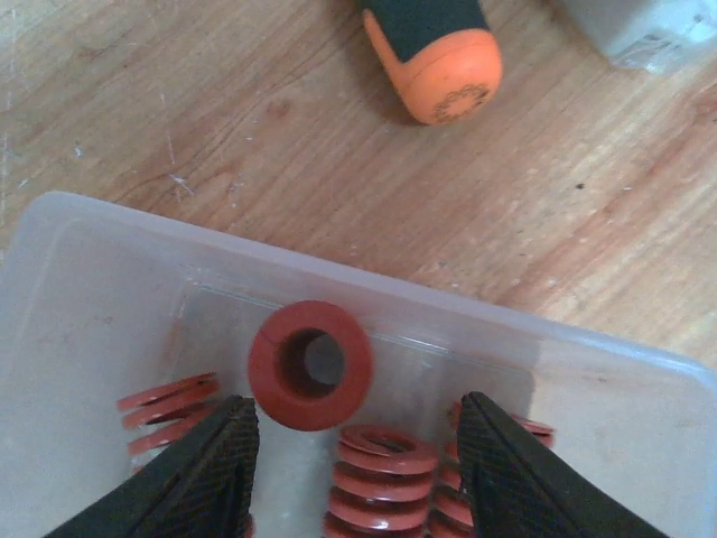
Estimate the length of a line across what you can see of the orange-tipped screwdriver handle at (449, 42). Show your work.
True size: about 3.4 cm
Edge pixels: (386, 71), (488, 26)
Apparent size = sqrt((488 - 386)^2 + (71 - 26)^2) = 111 px
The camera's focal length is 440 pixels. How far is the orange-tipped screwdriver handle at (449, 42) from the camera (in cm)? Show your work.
Distance from the camera = focal length * true size / apparent size = 440 * 3.4 / 111 = 13.5 cm
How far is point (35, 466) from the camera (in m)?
0.105
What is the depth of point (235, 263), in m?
0.104
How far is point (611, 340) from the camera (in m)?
0.082
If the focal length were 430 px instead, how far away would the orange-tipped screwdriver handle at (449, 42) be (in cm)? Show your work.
Distance from the camera = focal length * true size / apparent size = 430 * 3.4 / 111 = 13.2 cm
